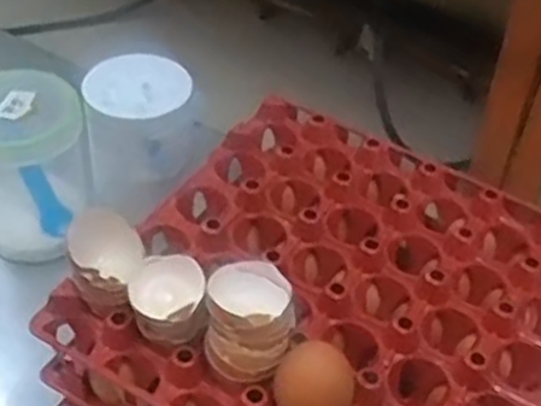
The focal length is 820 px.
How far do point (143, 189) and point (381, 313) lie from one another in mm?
272

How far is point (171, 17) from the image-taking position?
2790 mm

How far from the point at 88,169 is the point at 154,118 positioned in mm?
82

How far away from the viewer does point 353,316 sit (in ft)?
1.678

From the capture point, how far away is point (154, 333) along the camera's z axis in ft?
1.556

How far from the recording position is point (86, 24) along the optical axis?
278.7 cm

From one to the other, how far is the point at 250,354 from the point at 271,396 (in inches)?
1.16

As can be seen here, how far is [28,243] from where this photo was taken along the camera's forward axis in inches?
27.94

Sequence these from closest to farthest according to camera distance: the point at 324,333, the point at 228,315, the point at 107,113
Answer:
the point at 228,315
the point at 324,333
the point at 107,113

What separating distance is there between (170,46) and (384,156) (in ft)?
7.664

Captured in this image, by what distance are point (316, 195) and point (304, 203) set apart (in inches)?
0.40

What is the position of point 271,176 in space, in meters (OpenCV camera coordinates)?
(0.001, -0.019, 0.598)

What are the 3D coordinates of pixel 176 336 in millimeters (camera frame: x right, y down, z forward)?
(-54, 77, 470)

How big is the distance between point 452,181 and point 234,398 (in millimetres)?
254

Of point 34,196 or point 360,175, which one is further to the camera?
point 34,196

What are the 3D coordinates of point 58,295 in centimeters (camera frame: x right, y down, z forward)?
(-12.7, 5.6, 49.2)

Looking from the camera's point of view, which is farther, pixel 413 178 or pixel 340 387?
pixel 413 178

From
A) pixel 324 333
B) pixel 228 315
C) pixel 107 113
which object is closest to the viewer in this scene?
pixel 228 315

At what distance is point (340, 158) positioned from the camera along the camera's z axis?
2.090 ft

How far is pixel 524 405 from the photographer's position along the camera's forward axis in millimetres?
476

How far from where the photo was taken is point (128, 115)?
0.674 m

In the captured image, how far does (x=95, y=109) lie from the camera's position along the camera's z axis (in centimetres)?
66.9
